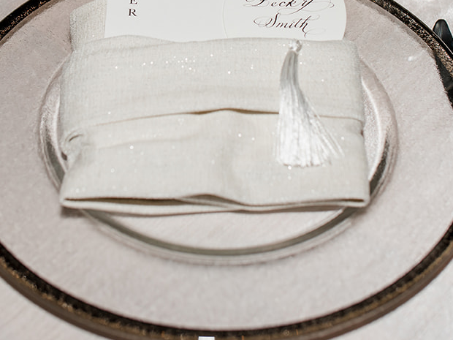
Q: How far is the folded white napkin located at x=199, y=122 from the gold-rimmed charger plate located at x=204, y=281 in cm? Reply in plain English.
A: The distance is about 9.7 cm.
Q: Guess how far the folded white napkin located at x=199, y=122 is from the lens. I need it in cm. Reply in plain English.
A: The depth is 77.7 cm.
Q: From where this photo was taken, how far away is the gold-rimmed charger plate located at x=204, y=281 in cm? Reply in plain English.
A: The gold-rimmed charger plate located at x=204, y=281 sits about 72.4 cm away.
